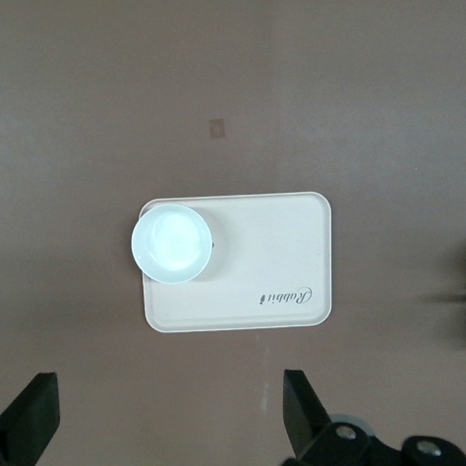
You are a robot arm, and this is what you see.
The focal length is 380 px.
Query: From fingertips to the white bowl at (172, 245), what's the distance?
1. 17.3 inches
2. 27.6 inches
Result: 1
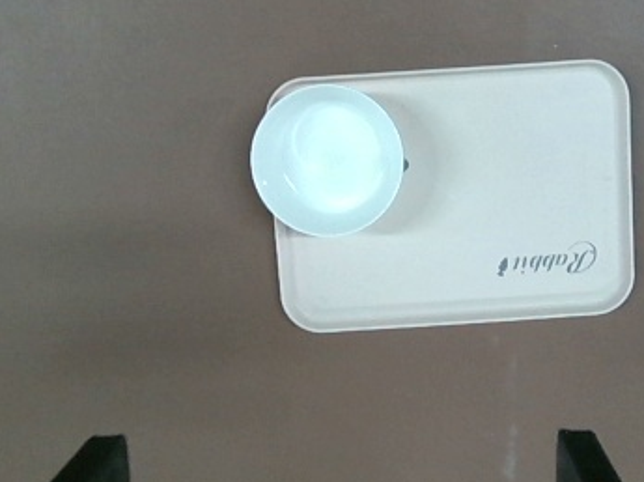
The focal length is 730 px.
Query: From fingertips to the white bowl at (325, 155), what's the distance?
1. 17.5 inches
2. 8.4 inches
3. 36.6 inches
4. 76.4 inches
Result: 1
